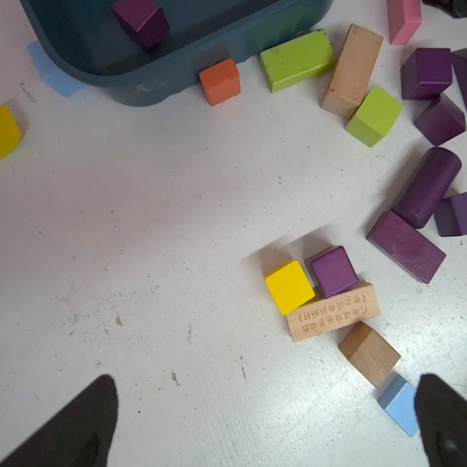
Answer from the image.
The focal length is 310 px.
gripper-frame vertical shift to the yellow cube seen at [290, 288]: Down 5.9 cm
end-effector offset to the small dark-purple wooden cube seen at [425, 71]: Right 12.8 cm / up 7.5 cm / forward 21.0 cm
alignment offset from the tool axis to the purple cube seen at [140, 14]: Left 9.7 cm / up 11.3 cm
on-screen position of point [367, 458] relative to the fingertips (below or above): Below
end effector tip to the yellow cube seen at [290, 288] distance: 13.6 cm
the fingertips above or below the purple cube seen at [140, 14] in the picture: Below
